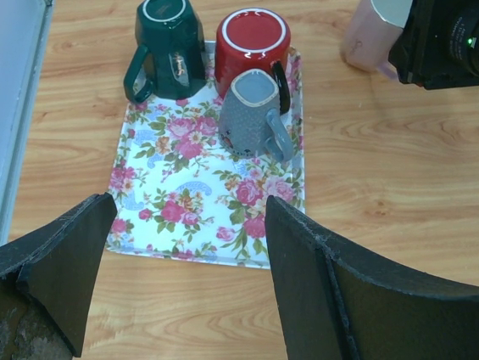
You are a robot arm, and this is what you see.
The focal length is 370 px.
Q1. If you traced a finger across the picture starting from its left side, would it hit the dark green mug near <167, 60> after the grey mug near <252, 130>?
A1. no

Q2. Would packing the red mug near <252, 32> away shrink the tally of items right of the gripper in the camera's view?
A2. yes

Q3. In a mirror-image copy of this photo, is the red mug near <252, 32> to the left or right of the dark green mug near <167, 60>?
A3. left

